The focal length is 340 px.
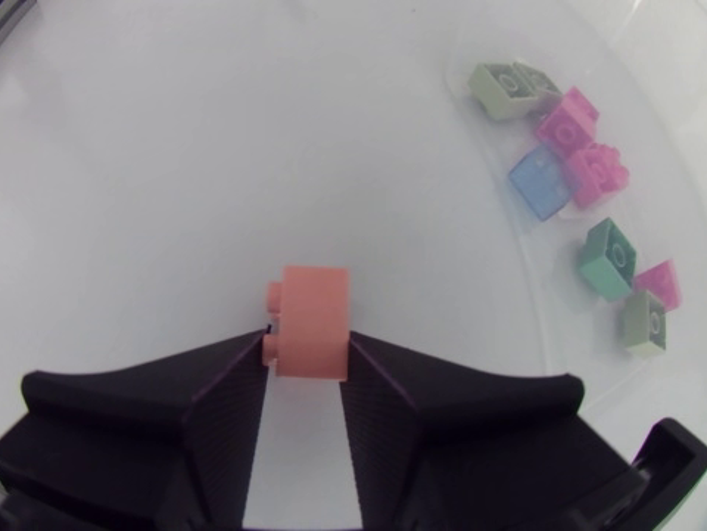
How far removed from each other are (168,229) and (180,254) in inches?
0.50

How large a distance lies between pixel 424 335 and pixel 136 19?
28.0cm

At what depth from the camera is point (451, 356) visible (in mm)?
128

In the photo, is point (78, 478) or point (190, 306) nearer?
point (78, 478)

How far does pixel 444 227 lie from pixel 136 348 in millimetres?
136

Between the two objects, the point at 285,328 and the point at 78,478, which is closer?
the point at 78,478

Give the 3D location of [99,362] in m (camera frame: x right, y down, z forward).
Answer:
(-0.093, 0.038, 0.095)

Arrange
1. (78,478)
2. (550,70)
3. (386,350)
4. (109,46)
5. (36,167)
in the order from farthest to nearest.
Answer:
(550,70) > (109,46) > (36,167) > (386,350) > (78,478)

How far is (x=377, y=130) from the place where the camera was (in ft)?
0.516

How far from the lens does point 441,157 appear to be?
16.1cm

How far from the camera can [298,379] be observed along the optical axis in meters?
0.112

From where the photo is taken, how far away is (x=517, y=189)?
0.158m

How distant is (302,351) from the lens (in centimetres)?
9.0

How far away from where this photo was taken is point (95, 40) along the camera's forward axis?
14.5 centimetres

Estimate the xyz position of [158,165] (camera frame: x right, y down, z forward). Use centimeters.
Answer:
(-8.6, -4.4, 12.6)

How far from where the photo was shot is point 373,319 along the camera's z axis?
0.412 feet

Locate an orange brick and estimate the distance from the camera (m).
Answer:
[312,320], 0.092 m

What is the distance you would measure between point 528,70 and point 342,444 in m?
0.243
